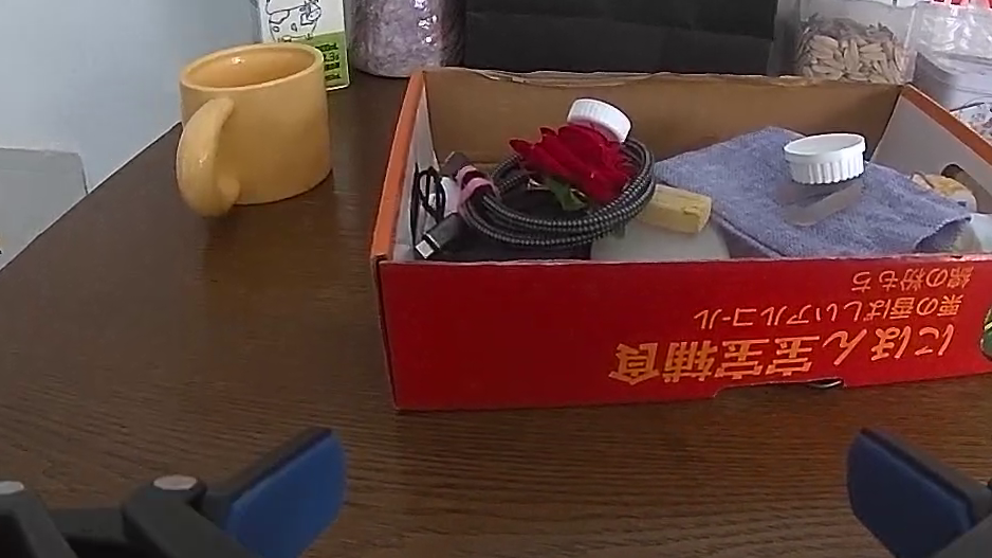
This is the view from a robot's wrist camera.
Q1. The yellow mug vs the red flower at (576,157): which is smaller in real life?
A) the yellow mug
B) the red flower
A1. B

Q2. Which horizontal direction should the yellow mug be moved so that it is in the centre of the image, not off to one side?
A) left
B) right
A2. B

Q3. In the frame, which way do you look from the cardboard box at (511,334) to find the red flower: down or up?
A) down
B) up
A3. B

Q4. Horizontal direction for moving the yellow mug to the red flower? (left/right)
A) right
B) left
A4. A

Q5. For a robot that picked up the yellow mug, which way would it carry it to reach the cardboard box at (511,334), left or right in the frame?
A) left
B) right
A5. B

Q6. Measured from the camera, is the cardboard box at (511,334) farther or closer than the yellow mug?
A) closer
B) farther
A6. A

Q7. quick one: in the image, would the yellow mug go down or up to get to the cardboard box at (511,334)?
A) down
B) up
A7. A

